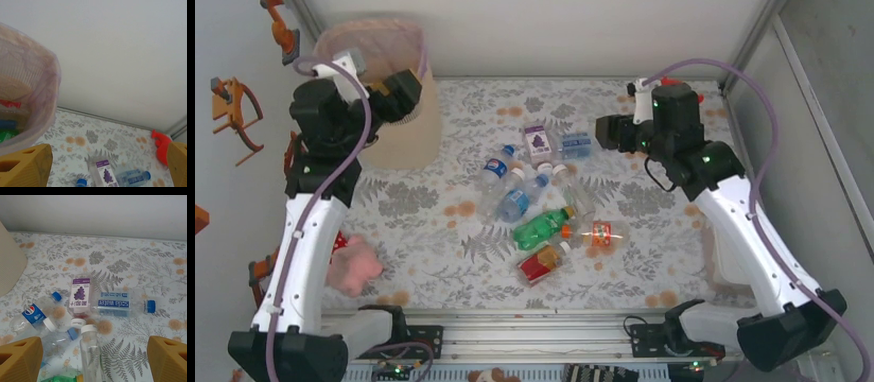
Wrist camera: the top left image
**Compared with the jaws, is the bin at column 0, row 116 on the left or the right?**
left

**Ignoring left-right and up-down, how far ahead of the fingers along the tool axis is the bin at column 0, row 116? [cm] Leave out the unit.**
19.6

